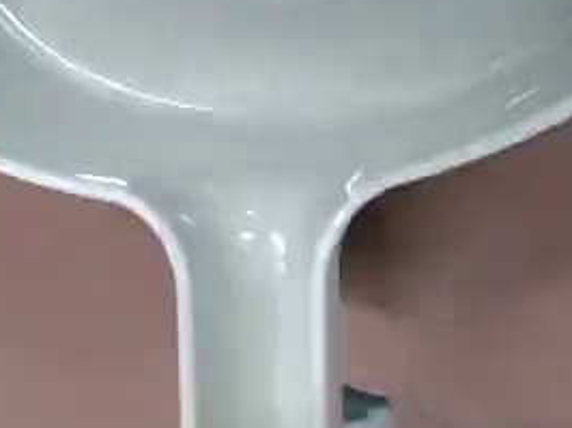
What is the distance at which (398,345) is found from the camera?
0.239 m

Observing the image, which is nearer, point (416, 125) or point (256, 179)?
point (256, 179)

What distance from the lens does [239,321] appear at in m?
0.151

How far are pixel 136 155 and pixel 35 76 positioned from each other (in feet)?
0.149

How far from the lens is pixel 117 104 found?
0.678ft

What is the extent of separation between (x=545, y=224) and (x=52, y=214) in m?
0.141

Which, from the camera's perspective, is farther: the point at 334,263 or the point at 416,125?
the point at 416,125

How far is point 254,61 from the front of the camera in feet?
0.695

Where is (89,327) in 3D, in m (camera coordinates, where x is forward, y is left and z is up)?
(0.255, 0.060, -0.035)

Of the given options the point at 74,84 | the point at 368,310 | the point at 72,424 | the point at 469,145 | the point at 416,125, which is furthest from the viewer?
the point at 72,424

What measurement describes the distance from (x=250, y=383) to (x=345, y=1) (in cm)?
10.5

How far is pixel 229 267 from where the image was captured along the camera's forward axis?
0.503 feet

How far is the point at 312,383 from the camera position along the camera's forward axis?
146 millimetres

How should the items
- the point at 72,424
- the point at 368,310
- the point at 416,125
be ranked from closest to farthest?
the point at 416,125 → the point at 368,310 → the point at 72,424

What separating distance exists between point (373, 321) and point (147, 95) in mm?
89

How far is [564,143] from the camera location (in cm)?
21.7

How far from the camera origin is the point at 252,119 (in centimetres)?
20.7

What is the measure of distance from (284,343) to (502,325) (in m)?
0.102

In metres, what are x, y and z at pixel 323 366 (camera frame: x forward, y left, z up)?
(0.145, -0.007, -0.027)

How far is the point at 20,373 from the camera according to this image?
0.264 meters

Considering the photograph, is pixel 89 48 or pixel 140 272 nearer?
pixel 89 48

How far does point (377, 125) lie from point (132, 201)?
0.067m

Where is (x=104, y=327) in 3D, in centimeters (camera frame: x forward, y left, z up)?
(25.4, 5.5, -3.5)
